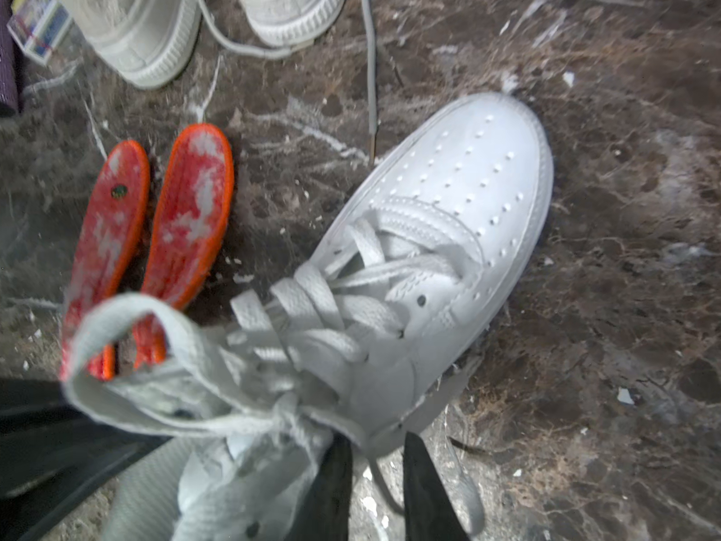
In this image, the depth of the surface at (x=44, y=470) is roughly 9 centimetres.
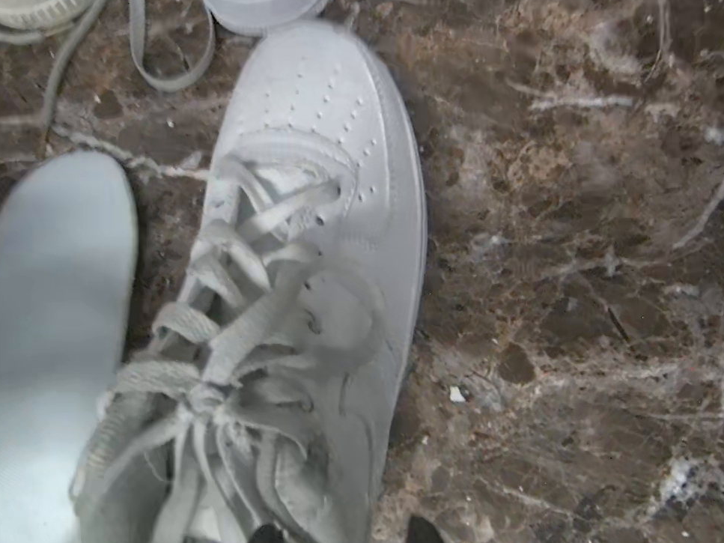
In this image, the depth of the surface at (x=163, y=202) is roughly 26 centimetres.
